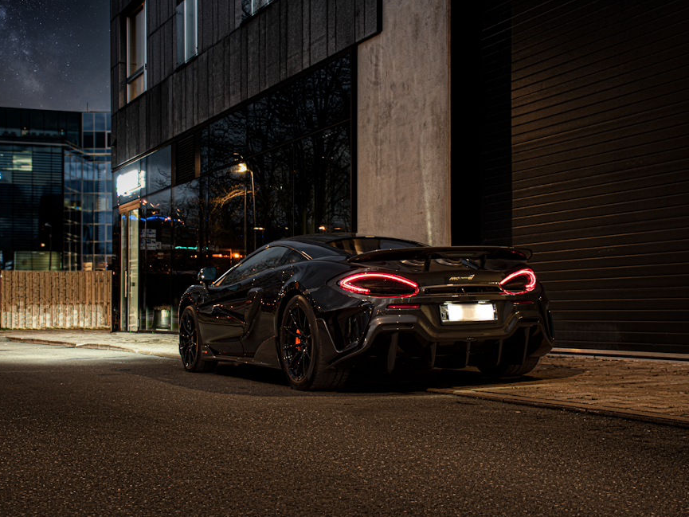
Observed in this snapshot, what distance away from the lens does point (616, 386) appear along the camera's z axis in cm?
650

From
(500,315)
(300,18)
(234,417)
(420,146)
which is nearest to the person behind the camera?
(234,417)

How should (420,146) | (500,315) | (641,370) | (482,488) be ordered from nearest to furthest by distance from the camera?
1. (482,488)
2. (500,315)
3. (641,370)
4. (420,146)

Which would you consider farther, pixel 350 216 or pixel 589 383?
pixel 350 216

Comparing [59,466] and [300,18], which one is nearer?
[59,466]

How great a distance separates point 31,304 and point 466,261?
23.1 m

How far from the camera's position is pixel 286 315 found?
6.79 meters

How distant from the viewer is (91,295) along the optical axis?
88.5ft

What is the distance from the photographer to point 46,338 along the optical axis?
18.4m

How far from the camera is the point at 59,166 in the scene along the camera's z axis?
211 feet

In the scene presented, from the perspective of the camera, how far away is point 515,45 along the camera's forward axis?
1093 centimetres

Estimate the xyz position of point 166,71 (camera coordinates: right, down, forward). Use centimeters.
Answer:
(-467, -490, 2082)

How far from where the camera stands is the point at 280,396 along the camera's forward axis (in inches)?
249

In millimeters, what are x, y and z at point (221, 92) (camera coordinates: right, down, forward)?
(-2815, -3797, 18142)

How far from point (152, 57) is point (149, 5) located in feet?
4.69

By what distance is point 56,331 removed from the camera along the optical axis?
2341 cm

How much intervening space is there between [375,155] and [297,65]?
3360mm

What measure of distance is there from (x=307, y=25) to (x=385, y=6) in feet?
8.54

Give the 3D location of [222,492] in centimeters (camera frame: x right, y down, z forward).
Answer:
(-51, 99, 335)

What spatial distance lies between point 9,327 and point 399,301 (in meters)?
23.4

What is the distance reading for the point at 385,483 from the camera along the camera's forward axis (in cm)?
346

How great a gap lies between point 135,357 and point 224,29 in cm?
906

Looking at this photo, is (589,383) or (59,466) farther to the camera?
(589,383)
